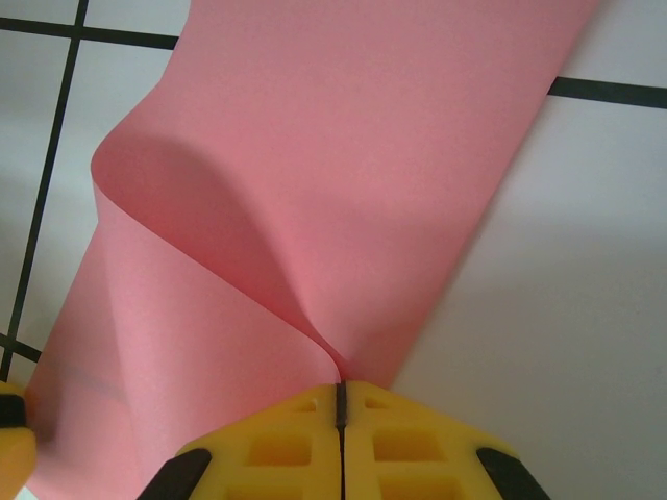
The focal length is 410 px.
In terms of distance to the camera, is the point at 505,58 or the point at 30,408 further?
the point at 30,408

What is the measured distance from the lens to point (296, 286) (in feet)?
0.322

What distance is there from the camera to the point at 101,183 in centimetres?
11.7

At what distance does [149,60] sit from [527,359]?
12.4 centimetres

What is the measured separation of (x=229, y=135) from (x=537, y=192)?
2.94 inches

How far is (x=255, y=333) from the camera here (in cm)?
9.8

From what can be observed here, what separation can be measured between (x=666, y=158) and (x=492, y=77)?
0.121 ft

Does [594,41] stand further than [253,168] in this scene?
No

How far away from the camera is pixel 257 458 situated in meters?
0.070

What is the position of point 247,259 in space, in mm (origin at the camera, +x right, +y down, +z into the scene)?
(-21, 1, 102)

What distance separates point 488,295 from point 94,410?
113 mm

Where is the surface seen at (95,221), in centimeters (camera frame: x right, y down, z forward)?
(-7.0, -1.0, 12.1)

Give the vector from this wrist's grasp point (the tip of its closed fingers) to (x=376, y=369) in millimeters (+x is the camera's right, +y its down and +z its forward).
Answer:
(8, -8, 0)

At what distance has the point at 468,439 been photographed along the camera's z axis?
65 millimetres

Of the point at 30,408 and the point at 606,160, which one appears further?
the point at 30,408

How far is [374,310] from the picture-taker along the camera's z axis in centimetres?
9.4

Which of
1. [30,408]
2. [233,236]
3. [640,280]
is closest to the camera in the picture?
[640,280]

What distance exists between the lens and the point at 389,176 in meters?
0.094

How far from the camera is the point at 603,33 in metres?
0.081

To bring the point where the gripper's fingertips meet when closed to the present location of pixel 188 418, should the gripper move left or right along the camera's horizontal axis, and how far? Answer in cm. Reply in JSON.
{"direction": "left", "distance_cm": 3.8}

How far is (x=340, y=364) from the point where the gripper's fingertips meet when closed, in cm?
0.9

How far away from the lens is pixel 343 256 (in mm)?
96

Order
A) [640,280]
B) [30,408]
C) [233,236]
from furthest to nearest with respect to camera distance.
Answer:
[30,408] > [233,236] > [640,280]

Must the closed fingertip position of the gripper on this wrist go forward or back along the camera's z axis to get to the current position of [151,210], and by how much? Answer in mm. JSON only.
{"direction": "forward", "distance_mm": 18}

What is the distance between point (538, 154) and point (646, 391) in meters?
0.050

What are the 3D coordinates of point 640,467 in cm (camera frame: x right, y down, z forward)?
(5.8, 4.0, 7.8)
